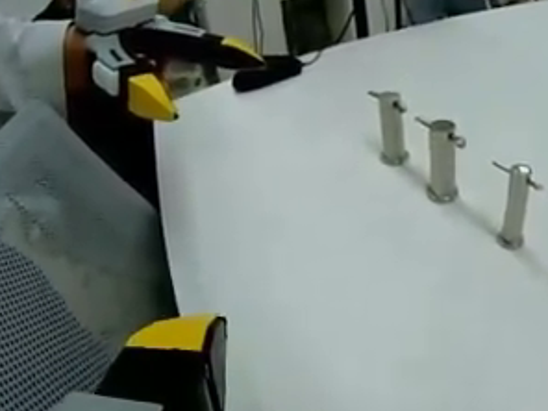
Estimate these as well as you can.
Q: Is the camera closer to pixel 239,126 than to pixel 337,239? Return a boolean.
A: false
Q: What margin of depth does pixel 343,134 have over pixel 152,117 (mm)? No need to be exact.
A: 108 mm
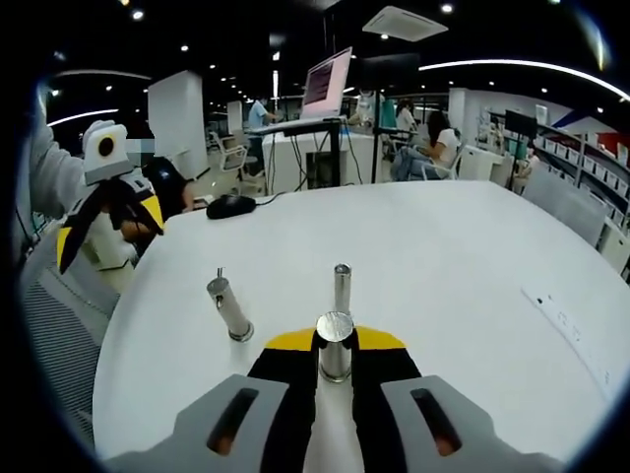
Q: Is the camera closer to pixel 218,185 than to pixel 422,345? Return a boolean.
A: false
Q: What margin of depth does pixel 474,347 have over pixel 302,349 (mm)? No need to be exact.
A: 61 mm
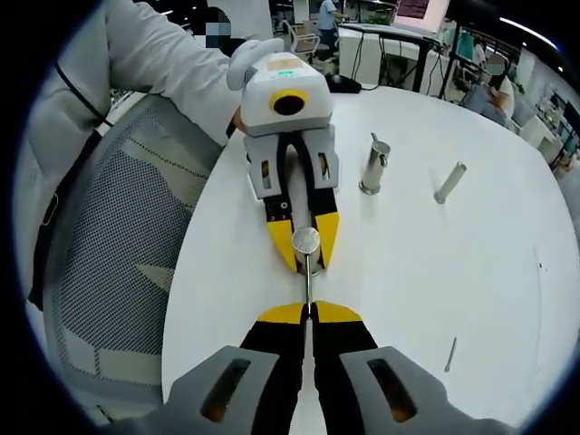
Q: Is the camera closer to pixel 166,252 than to pixel 289,298? Return a boolean.
A: false
Q: What margin of depth does pixel 398,234 have over pixel 277,209 (mm)? No need to be exact.
A: 29 mm
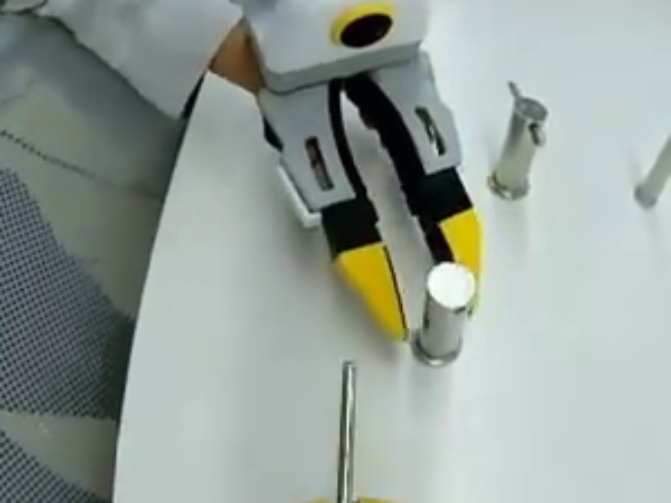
Q: Is the camera closer to pixel 479,45 than to pixel 202,213? Return a boolean.
A: false
